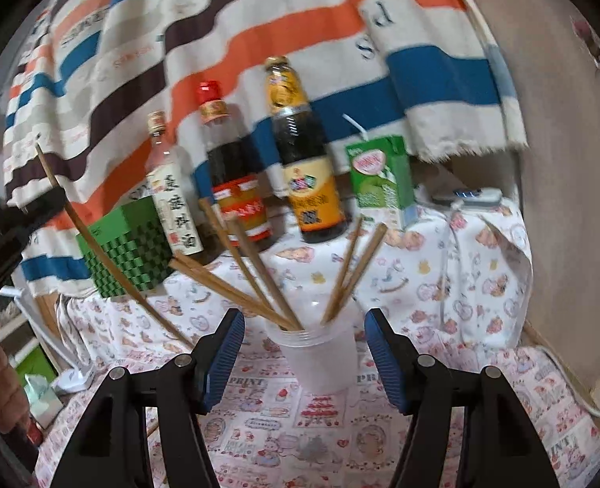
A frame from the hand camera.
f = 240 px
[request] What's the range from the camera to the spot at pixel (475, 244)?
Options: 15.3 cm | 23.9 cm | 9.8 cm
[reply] 23.9 cm
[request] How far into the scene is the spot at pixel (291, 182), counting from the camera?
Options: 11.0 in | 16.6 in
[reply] 11.0 in
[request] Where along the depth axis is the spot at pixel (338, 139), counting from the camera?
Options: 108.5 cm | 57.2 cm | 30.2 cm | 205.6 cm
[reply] 30.2 cm
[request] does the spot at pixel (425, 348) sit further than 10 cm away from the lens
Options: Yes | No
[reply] Yes
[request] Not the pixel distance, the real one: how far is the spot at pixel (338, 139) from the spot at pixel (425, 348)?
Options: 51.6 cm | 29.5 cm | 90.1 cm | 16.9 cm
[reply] 29.5 cm
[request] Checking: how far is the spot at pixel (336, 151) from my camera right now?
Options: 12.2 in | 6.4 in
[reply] 12.2 in
